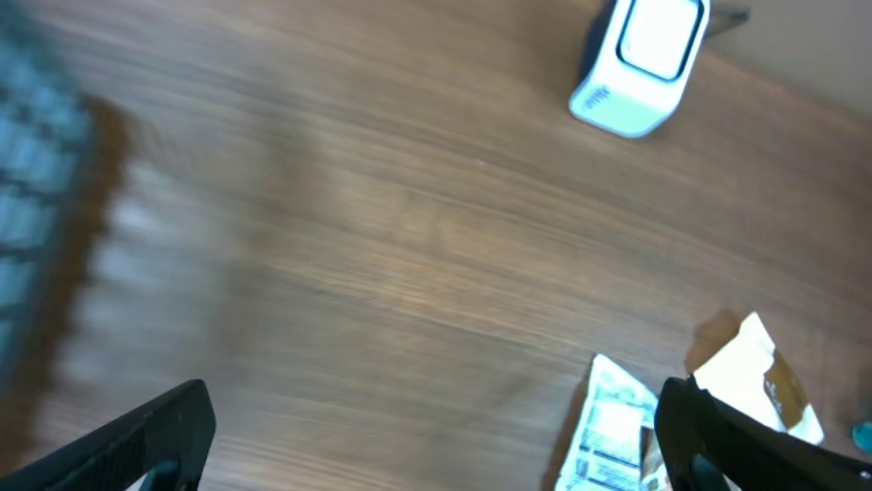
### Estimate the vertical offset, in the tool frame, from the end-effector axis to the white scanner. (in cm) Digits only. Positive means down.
-7.0

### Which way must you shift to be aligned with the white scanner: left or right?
right

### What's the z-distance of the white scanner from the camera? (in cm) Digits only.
39.1

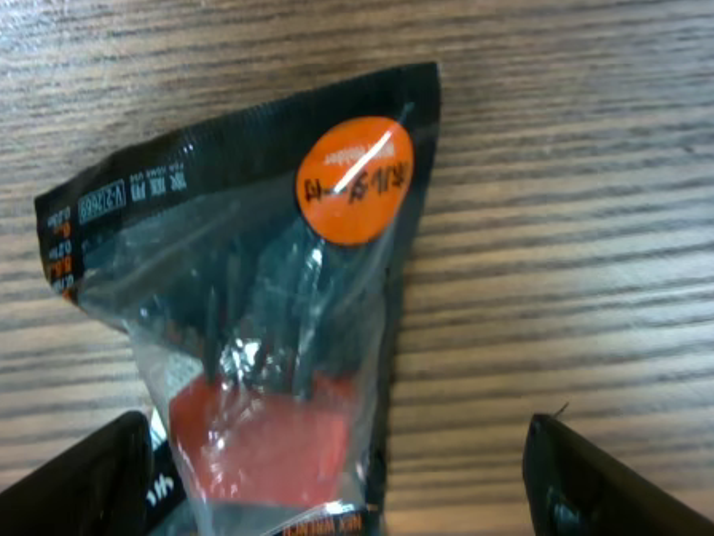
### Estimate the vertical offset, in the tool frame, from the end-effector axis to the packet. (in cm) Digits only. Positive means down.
-3.8

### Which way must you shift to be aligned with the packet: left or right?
left

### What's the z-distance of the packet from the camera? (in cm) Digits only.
8.2

